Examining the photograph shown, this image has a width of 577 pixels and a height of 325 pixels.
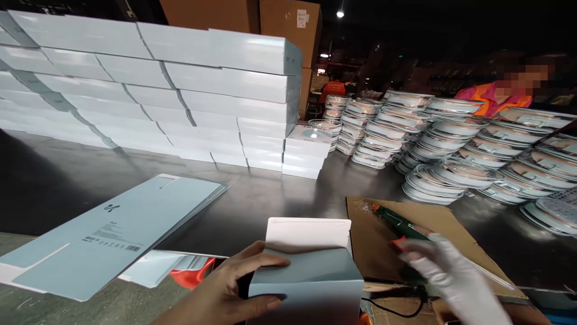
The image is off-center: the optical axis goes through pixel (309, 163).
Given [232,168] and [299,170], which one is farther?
[232,168]

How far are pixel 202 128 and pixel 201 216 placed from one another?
347mm

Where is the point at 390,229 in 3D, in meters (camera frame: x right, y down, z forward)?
(0.207, 0.224, 0.367)

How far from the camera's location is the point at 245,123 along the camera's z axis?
0.41 meters

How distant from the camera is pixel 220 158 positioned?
0.57 metres

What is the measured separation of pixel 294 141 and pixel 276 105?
0.14m

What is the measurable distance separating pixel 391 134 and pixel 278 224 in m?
0.52

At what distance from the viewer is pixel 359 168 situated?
2.331 feet

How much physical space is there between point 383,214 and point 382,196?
51.3cm

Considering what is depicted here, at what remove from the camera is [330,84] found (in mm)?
2937

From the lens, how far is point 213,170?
55.8 cm

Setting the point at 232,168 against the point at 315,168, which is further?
the point at 232,168

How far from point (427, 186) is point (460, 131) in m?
0.25

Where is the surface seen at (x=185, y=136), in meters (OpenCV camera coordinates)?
(-0.435, -0.127, 0.499)

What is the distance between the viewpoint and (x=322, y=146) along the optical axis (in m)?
0.43

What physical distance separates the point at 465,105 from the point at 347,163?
1.743ft

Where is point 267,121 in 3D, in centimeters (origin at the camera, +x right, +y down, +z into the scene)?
(-11.7, -15.3, 39.4)

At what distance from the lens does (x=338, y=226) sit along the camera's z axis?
23.7 centimetres

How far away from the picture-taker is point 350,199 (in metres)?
0.46

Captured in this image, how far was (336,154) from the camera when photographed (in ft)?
2.63
